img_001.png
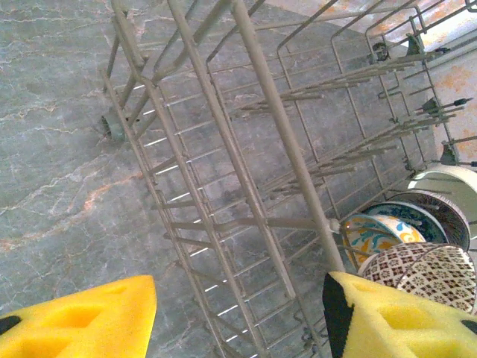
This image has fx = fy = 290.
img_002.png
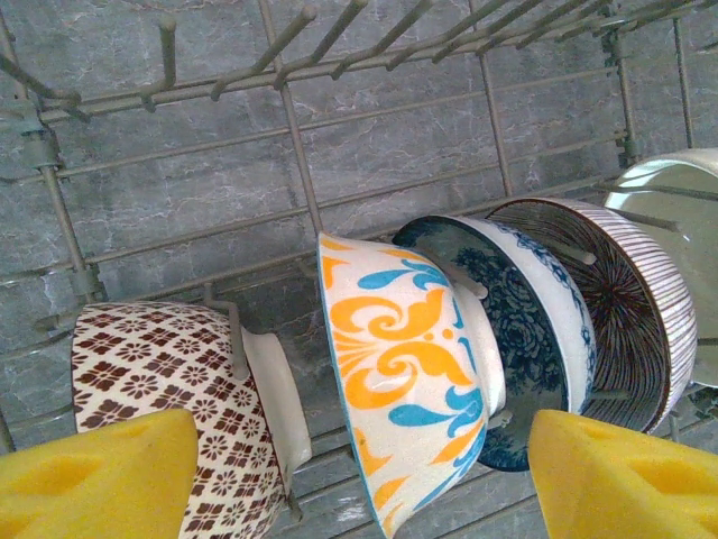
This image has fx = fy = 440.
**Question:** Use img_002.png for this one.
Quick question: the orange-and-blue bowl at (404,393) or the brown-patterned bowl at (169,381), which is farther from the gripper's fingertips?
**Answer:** The brown-patterned bowl

